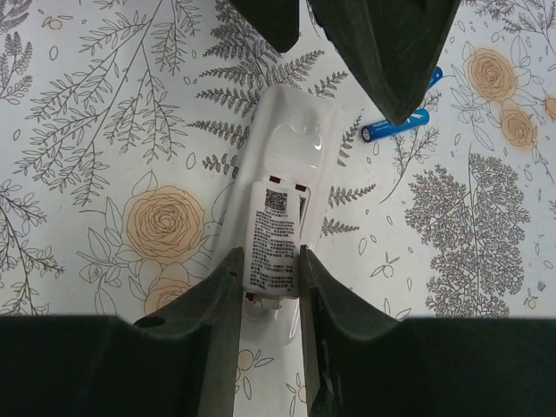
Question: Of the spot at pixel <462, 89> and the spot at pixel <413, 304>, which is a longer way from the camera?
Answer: the spot at pixel <462, 89>

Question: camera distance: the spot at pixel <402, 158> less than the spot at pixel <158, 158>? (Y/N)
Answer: N

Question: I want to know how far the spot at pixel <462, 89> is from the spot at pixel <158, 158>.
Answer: 20.1 cm

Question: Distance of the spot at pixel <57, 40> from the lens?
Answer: 18.2 cm

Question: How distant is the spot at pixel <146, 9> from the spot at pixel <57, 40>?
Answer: 5.0 cm

